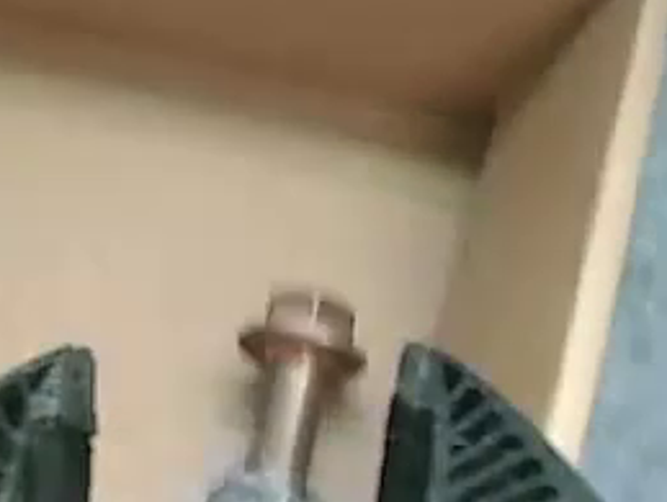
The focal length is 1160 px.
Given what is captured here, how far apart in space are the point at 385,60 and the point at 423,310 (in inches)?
1.85

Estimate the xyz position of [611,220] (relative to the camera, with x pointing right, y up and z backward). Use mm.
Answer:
(34, 4, -151)

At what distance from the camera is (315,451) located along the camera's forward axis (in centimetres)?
19.0

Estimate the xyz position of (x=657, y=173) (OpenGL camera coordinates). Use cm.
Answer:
(5.7, 1.4, -21.6)

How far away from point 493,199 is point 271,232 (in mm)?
39

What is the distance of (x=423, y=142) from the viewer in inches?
8.59

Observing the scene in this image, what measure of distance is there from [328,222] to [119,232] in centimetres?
3.8

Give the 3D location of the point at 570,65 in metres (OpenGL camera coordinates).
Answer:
(0.038, 0.030, -0.191)

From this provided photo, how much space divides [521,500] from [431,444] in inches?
0.55

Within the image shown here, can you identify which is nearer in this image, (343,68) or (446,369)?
(446,369)

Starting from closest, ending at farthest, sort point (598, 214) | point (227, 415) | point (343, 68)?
point (598, 214), point (227, 415), point (343, 68)

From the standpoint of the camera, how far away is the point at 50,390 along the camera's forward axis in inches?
4.44

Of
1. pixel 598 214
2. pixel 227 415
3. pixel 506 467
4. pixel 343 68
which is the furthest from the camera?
pixel 343 68

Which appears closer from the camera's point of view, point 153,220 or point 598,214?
point 598,214

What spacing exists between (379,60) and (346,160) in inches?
0.77

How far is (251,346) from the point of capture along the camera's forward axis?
0.613 ft

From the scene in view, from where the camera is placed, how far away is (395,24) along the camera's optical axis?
0.20 metres

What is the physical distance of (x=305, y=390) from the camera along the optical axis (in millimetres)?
180

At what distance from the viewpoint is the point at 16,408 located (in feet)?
0.37

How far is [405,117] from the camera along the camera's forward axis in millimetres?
221

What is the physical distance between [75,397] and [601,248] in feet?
0.23

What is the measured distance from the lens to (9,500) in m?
0.10
